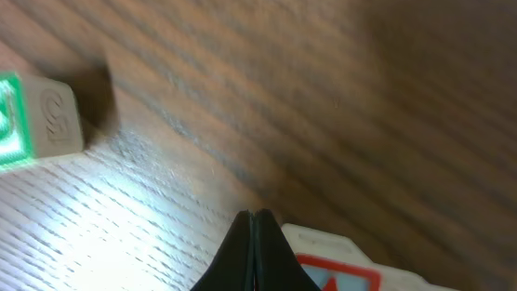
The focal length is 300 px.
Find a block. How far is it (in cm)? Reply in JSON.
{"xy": [18, 126], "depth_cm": 9.4}
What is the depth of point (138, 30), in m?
0.13
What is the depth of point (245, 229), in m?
0.08
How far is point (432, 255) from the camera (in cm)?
12.5
